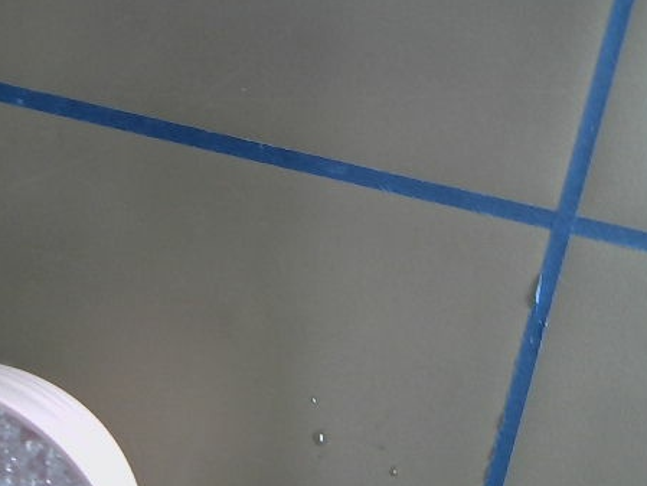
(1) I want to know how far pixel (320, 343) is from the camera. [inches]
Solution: 14.2 inches
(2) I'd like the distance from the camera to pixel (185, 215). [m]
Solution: 0.353 meters
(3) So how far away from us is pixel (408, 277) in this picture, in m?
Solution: 0.353 meters
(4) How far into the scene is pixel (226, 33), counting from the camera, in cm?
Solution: 34.0 centimeters
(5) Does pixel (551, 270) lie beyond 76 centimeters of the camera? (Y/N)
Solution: N
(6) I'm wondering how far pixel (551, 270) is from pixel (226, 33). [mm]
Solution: 210 millimeters
